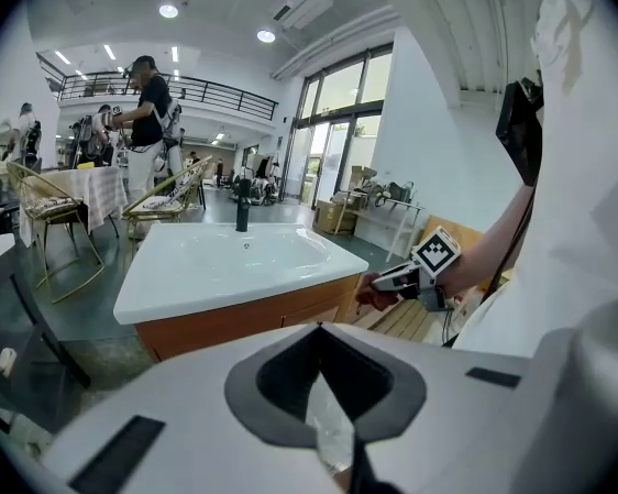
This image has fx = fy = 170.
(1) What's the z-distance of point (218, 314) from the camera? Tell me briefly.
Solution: About 262 millimeters from the camera.
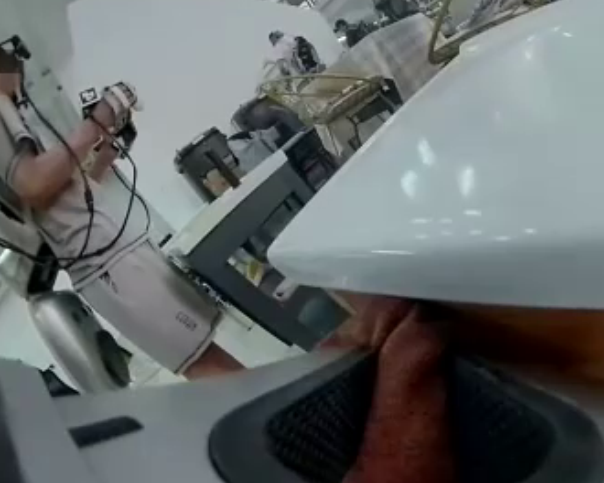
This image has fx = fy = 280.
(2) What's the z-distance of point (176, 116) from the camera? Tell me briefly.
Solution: About 2924 millimeters from the camera.
